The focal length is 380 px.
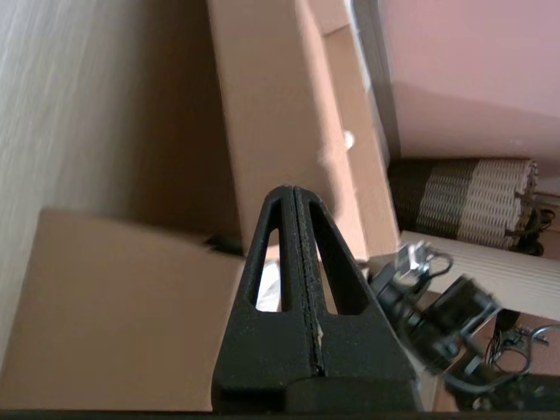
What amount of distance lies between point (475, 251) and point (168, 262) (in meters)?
1.01

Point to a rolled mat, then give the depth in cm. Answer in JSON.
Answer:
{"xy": [463, 199], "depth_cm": 111.5}

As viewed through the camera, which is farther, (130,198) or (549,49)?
(549,49)

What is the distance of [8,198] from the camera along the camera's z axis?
0.586ft

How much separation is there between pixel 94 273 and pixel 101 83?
0.11 m

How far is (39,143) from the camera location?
0.619 ft

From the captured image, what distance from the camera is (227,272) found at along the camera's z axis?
0.548ft

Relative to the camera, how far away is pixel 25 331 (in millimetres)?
188

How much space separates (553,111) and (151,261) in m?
0.98

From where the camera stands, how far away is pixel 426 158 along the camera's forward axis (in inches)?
49.13

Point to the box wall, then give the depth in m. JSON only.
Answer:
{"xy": [119, 315], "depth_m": 0.178}

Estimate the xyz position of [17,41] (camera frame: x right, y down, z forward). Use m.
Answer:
(-0.122, -0.079, 0.171)

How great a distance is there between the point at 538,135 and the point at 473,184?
0.20m

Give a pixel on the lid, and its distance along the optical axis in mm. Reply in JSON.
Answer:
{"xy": [270, 117], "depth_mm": 190}

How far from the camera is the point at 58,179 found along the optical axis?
0.20m

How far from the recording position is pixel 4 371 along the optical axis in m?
0.19

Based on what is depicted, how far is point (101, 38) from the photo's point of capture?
0.701 ft

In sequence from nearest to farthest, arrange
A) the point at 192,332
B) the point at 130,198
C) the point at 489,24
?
the point at 192,332 < the point at 130,198 < the point at 489,24

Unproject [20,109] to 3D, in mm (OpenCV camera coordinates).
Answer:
(-125, -49, 177)

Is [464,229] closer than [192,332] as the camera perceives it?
No
